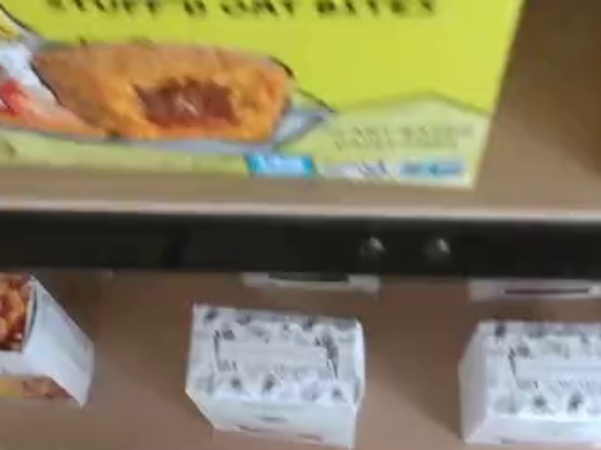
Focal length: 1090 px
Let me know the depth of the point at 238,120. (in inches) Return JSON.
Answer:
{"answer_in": 11}
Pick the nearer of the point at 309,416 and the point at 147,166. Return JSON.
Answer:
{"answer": "point at 147,166"}
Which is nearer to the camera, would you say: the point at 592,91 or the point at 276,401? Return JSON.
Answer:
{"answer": "point at 592,91"}
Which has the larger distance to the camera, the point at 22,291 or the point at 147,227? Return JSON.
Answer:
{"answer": "point at 22,291"}
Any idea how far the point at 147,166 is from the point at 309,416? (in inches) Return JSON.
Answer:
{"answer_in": 21}
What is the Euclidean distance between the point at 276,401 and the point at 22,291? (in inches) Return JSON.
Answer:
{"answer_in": 8}
